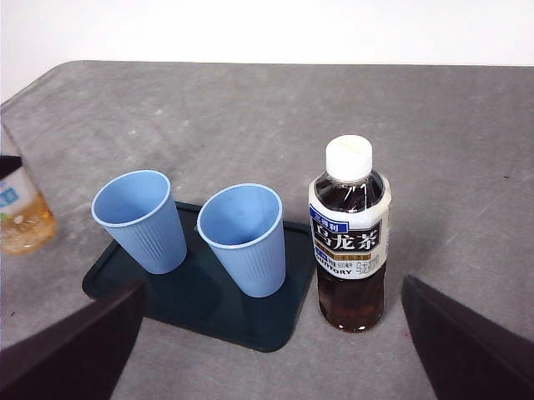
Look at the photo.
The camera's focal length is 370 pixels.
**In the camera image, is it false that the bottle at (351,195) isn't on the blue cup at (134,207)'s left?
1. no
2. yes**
1.

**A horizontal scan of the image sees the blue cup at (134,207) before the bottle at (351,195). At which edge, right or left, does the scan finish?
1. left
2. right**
2.

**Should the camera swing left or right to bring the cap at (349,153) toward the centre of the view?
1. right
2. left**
1.

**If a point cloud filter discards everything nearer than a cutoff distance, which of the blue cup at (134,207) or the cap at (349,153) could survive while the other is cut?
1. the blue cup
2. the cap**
1.

